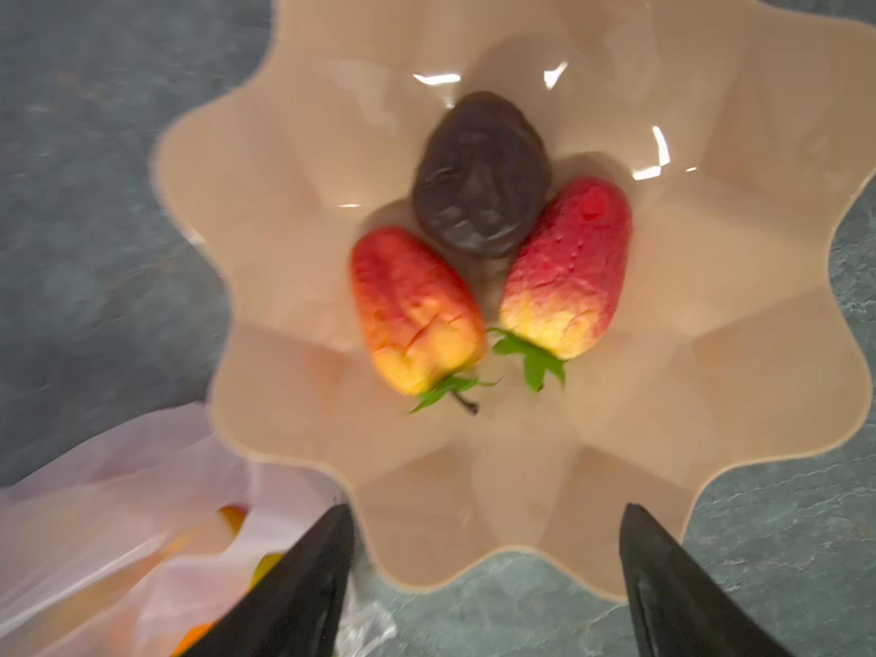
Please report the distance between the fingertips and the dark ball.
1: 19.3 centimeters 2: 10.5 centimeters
2: 10.5 centimeters
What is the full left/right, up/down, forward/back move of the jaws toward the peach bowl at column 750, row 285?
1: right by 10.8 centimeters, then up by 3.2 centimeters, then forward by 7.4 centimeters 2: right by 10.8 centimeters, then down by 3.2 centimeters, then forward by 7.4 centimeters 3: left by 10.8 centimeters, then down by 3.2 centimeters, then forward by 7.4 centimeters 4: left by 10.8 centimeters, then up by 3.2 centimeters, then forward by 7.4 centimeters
1: right by 10.8 centimeters, then up by 3.2 centimeters, then forward by 7.4 centimeters
